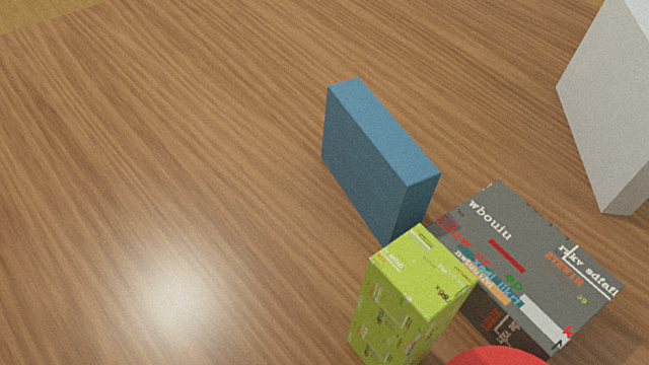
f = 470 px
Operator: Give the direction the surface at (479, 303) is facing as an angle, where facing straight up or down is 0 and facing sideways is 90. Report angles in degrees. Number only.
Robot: 90
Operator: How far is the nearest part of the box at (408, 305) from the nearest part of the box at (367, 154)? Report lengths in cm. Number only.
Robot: 5.2
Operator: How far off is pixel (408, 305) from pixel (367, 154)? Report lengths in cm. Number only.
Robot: 15.1
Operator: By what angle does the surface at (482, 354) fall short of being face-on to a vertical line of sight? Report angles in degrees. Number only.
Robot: 0
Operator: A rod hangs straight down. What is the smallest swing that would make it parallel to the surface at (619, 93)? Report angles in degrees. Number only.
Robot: 0
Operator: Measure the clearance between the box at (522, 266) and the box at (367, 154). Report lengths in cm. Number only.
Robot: 1.2
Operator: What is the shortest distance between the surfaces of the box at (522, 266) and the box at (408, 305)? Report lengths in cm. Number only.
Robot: 4.7
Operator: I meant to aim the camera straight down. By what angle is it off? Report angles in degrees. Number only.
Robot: 39
